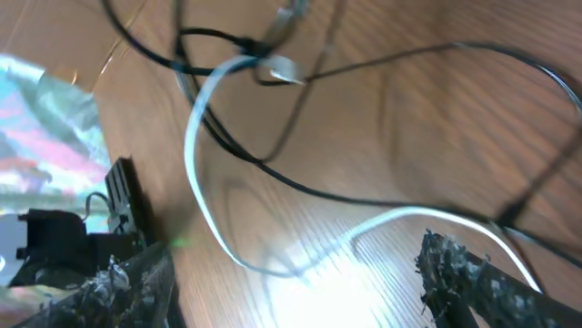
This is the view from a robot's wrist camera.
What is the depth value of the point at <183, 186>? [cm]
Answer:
approx. 46.3 centimeters
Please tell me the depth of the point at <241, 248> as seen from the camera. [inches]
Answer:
approx. 14.4 inches
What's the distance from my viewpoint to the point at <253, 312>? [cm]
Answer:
approx. 33.5 centimeters
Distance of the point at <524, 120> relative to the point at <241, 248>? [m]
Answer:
approx. 0.312 meters
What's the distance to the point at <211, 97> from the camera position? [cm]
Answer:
approx. 47.3 centimeters
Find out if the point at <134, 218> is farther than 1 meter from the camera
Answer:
no
